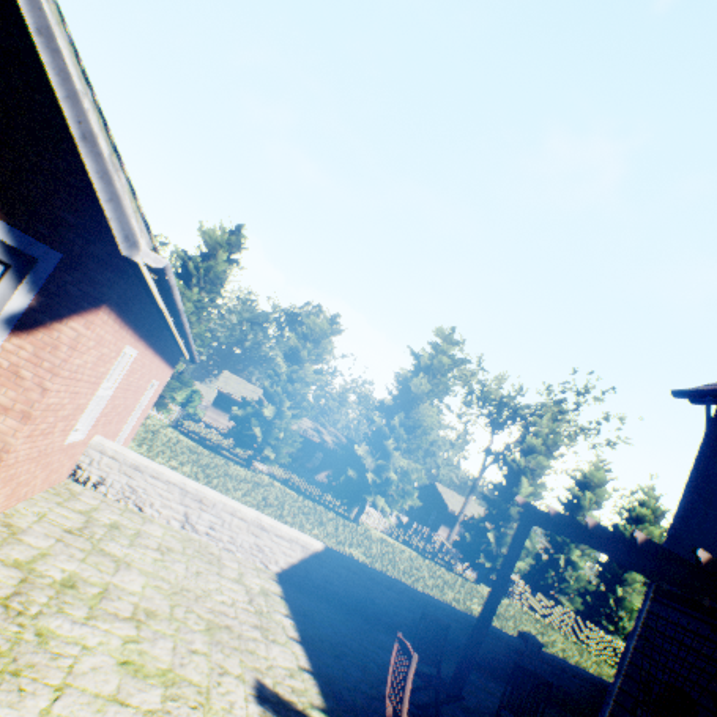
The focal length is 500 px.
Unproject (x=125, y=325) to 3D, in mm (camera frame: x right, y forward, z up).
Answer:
(-3014, 6603, 409)

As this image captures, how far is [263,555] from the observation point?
936 cm

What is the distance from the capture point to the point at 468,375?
1982 inches

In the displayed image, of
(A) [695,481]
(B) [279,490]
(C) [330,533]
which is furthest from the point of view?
(B) [279,490]

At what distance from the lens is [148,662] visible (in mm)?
4351

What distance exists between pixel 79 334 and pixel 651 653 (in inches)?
390

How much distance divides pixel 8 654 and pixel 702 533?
10003 millimetres

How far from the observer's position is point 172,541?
811cm

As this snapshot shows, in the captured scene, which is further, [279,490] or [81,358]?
[279,490]

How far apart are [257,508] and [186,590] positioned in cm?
940

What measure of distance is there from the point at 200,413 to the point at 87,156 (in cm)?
7886

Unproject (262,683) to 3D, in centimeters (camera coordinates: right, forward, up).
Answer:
(-97, 500, -330)

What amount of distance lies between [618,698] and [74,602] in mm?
8787

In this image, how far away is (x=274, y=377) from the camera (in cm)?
2936

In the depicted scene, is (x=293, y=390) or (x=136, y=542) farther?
(x=293, y=390)

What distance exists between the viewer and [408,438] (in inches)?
1254

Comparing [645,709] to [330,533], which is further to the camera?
[330,533]

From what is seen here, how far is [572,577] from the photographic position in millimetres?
35029

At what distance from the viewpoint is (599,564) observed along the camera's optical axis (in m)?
37.1

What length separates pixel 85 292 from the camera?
534cm

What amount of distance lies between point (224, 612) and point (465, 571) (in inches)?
1315

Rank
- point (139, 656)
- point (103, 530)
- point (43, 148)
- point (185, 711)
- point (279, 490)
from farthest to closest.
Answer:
point (279, 490), point (103, 530), point (43, 148), point (139, 656), point (185, 711)

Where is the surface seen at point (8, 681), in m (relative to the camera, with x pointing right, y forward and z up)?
(-2.32, 3.31, -2.16)
